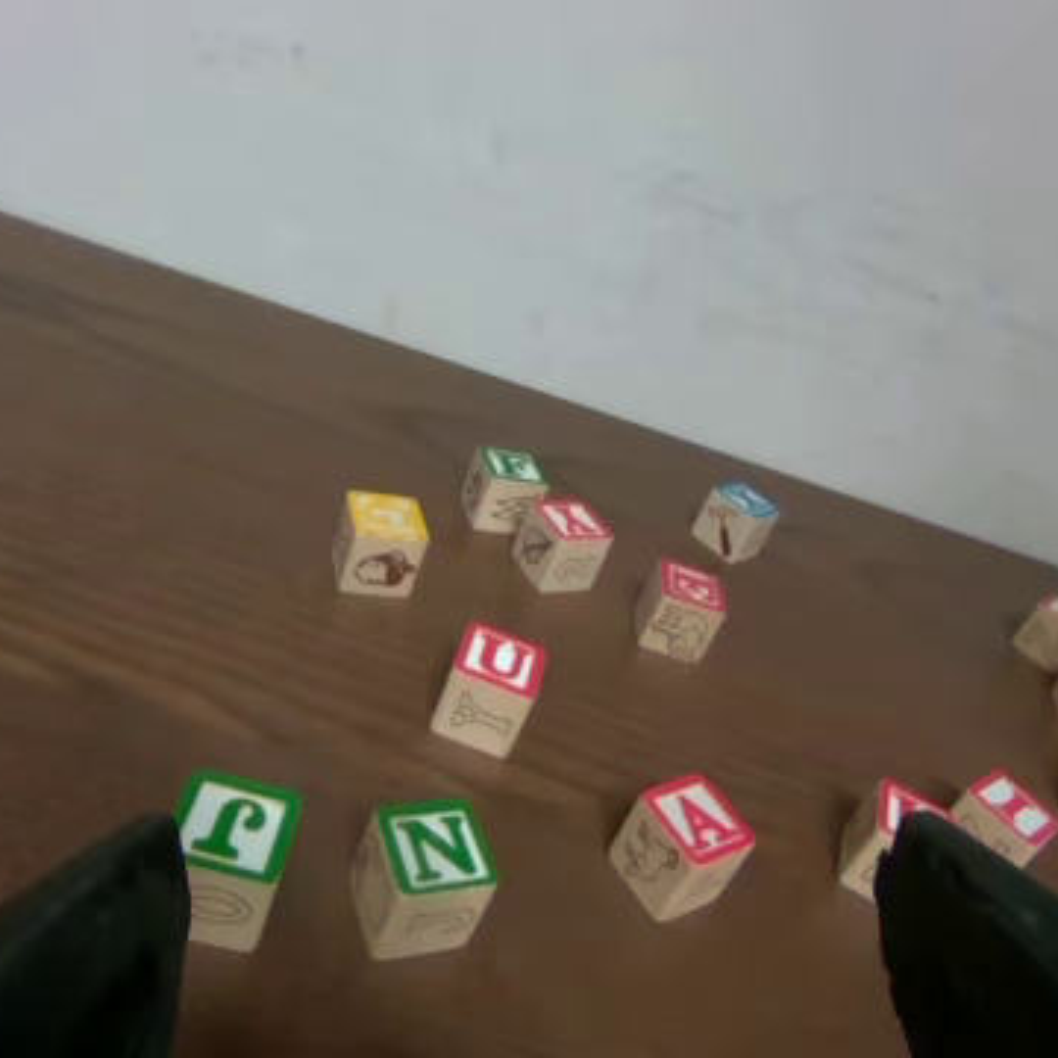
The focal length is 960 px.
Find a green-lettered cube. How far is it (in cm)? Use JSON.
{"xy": [236, 818], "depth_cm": 24.9}
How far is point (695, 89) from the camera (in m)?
0.534
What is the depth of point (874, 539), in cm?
61.1
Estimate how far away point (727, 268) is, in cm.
58.2
